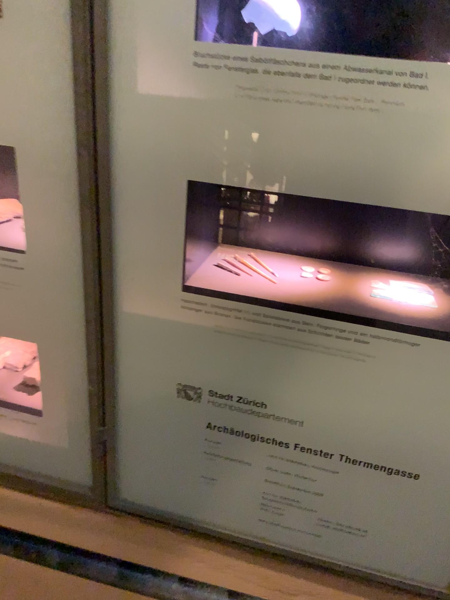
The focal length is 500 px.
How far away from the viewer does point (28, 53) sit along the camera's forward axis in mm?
617

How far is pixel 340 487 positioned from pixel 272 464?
106 millimetres

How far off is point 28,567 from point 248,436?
64 cm

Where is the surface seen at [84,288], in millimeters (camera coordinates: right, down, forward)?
(-200, -7, 716)

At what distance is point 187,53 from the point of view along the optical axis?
1.81ft

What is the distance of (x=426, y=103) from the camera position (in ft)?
1.71

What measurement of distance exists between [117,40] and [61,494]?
77cm

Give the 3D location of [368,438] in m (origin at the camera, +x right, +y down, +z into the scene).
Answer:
(0.20, 0.20, 0.70)

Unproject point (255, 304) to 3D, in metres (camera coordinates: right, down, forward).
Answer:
(0.04, 0.02, 0.68)

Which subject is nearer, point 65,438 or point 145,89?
point 145,89

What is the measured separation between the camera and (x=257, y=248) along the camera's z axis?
88 cm

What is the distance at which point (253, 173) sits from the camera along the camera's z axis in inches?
23.3

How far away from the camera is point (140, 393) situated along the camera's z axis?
0.77 m

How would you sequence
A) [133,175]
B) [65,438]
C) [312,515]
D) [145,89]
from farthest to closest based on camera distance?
[65,438]
[312,515]
[133,175]
[145,89]

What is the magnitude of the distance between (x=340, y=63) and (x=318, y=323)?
312mm

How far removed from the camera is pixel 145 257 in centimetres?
67

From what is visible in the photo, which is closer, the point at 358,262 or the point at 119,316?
the point at 119,316

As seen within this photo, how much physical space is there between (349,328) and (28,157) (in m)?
0.48

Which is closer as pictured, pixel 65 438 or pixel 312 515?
pixel 312 515

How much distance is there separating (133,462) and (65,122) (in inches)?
21.2

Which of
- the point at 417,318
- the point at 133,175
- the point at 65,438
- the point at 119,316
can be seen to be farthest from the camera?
the point at 65,438

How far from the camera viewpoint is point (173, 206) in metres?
0.63

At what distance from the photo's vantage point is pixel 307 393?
0.70 metres
